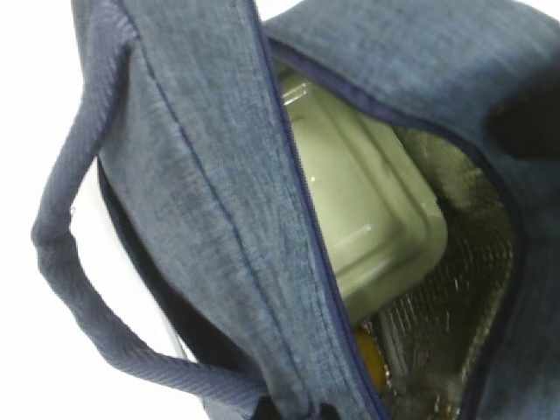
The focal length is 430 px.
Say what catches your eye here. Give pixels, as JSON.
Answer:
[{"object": "lunch box", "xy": [367, 211]}, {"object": "loop handle", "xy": [62, 263]}]

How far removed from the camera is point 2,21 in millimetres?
241
